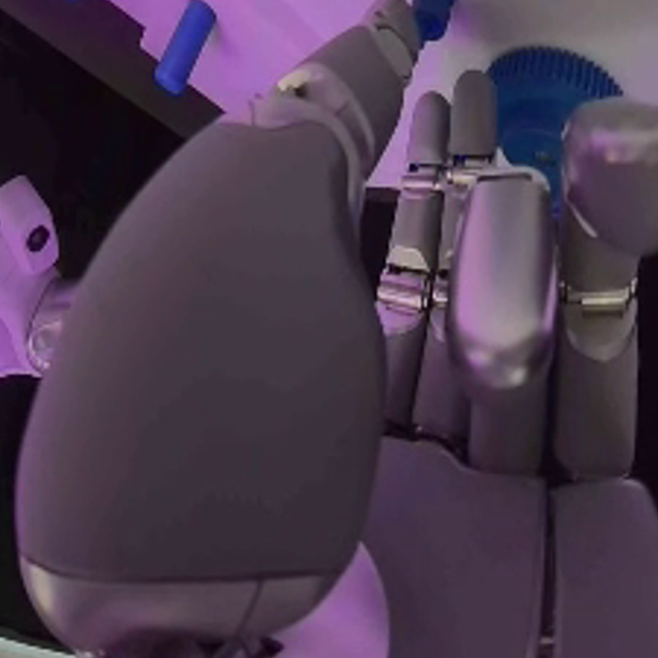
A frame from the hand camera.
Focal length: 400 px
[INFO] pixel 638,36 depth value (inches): 3
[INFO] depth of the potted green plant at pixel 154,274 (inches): Potted green plant not visible.
